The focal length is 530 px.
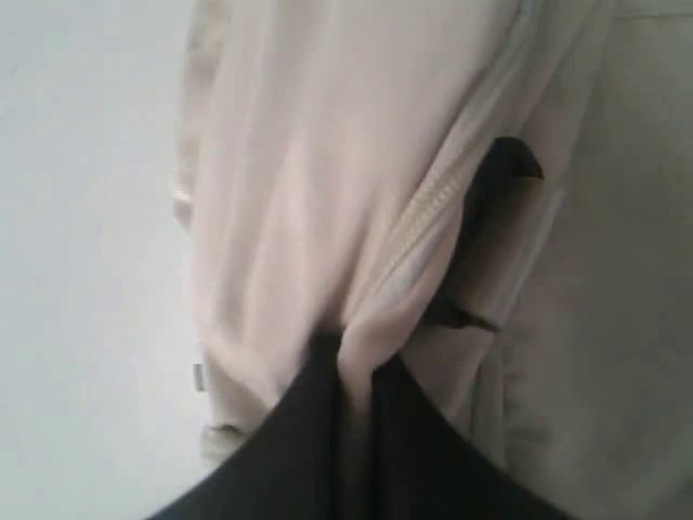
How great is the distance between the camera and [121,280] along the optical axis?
282 millimetres

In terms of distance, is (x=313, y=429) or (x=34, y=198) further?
(x=34, y=198)

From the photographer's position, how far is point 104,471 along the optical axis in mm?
269

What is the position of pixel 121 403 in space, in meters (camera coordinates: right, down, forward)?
(-0.113, 0.085, 0.273)

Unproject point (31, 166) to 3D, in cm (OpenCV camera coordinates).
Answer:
(-17.2, -3.8, 29.6)

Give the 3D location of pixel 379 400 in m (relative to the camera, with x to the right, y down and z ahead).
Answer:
(0.006, 0.027, 0.089)

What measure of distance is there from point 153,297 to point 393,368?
210 millimetres

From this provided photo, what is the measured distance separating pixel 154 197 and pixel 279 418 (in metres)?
0.228

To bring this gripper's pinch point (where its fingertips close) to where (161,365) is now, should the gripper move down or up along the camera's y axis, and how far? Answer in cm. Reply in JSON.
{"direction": "down", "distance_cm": 3.4}

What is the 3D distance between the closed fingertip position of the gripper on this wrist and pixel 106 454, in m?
0.208

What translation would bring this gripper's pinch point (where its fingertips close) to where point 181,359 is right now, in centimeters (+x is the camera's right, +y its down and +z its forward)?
(-8.5, 3.1, 15.4)

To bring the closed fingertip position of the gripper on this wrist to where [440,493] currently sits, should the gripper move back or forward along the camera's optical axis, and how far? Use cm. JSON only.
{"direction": "back", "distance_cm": 5.6}

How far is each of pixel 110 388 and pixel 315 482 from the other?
0.242 m

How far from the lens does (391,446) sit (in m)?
0.076

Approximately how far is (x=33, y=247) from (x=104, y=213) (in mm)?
42

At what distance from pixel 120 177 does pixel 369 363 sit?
0.234 meters

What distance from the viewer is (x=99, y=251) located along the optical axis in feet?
0.935

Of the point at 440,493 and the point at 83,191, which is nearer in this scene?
the point at 440,493

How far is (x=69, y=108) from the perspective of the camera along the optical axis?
11.77 inches

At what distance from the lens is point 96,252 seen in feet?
0.935

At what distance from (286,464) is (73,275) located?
253 mm

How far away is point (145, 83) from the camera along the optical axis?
0.297 m

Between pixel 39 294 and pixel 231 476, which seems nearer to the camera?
pixel 231 476

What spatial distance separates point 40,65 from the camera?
0.305 m

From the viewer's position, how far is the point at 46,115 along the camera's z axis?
0.300m
